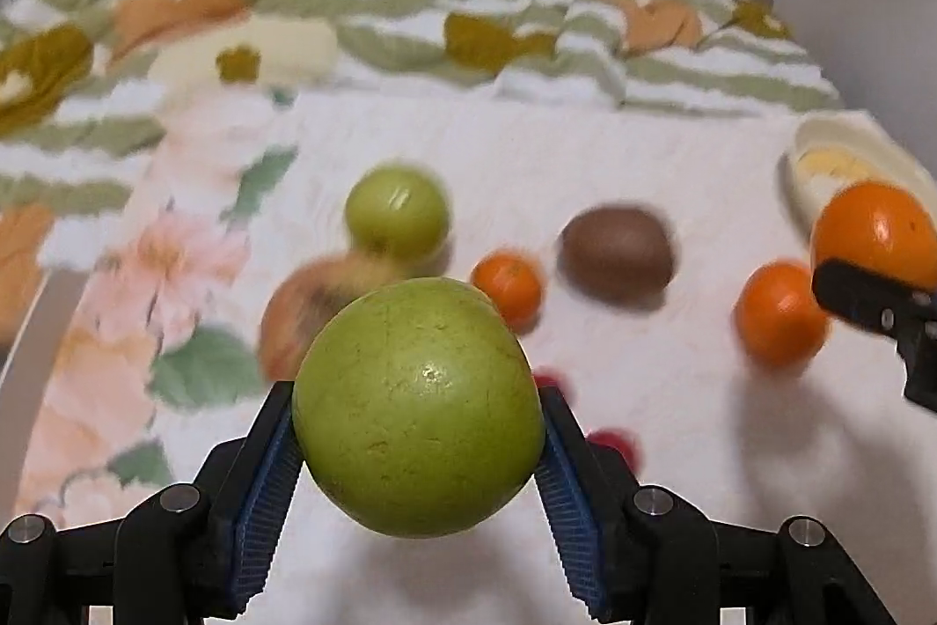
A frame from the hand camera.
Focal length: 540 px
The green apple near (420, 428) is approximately 0.04 m in width.
